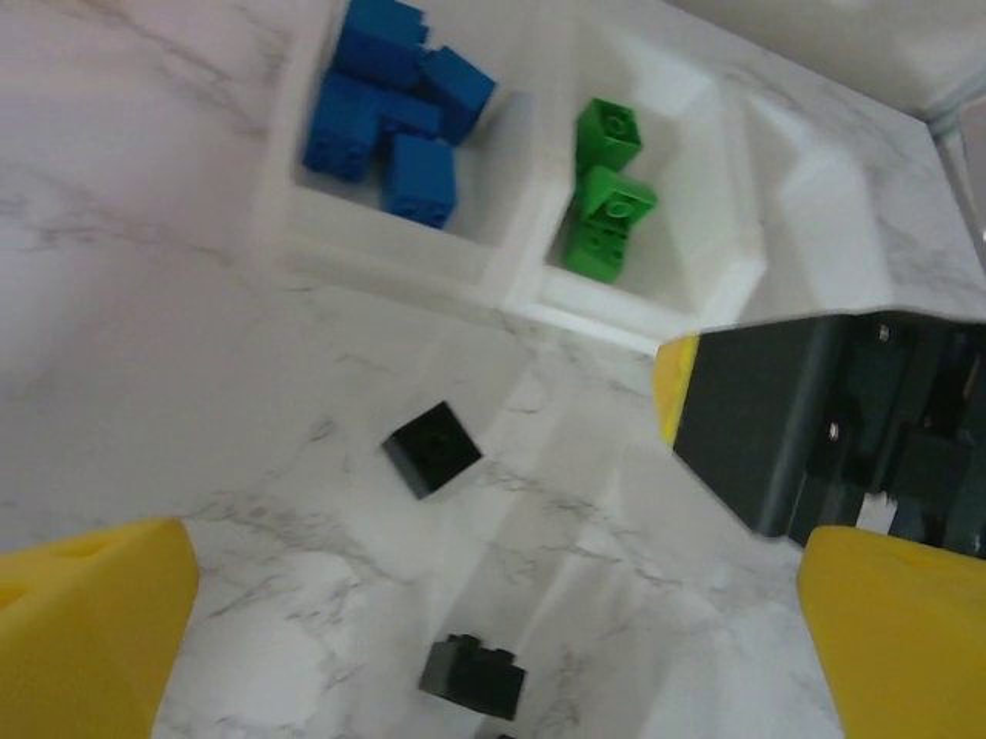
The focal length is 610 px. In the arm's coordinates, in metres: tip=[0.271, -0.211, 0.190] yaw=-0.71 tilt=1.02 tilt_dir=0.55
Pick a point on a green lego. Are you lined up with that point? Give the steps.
Green lego: pixel (618, 199)
Spot straight below the gripper: (302, 603)
Gap right in the image ≈ 0.134 m
Gap up in the image ≈ 0.215 m
Image right, in the arm's axes = (cos(yaw), sin(yaw)) = (cos(-0.71), sin(-0.71)) = (0.758, -0.652)
Image up, in the arm's axes = (-sin(yaw), cos(yaw)) = (0.652, 0.758)
Move = gap right × image right + gap up × image up = 0.134 × (0.758, -0.652) + 0.215 × (0.652, 0.758) = (0.242, 0.076) m
New position = tip + move = (0.271, -0.211) + (0.242, 0.076) = (0.513, -0.135) m
Length of the move = √(0.242² + 0.076²) = 0.254 m
Lined up (within 0.02 m)? 0.254 ≥ 0.02, so no
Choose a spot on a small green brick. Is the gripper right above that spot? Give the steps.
Small green brick: pixel (593, 250)
Spot straight below the gripper: (302, 603)
Gap right in the image ≈ 0.132 m
Gap up in the image ≈ 0.196 m
Image right, in the arm's axes = (cos(yaw), sin(yaw)) = (cos(-0.71), sin(-0.71)) = (0.758, -0.652)
Image up, in the arm's axes = (-sin(yaw), cos(yaw)) = (0.652, 0.758)
Move = gap right × image right + gap up × image up = 0.132 × (0.758, -0.652) + 0.196 × (0.652, 0.758) = (0.228, 0.063) m
New position = tip + move = (0.271, -0.211) + (0.228, 0.063) = (0.499, -0.148) m
Length of the move = √(0.228² + 0.063²) = 0.237 m
Lined up (within 0.02 m)? 0.237 ≥ 0.02, so no
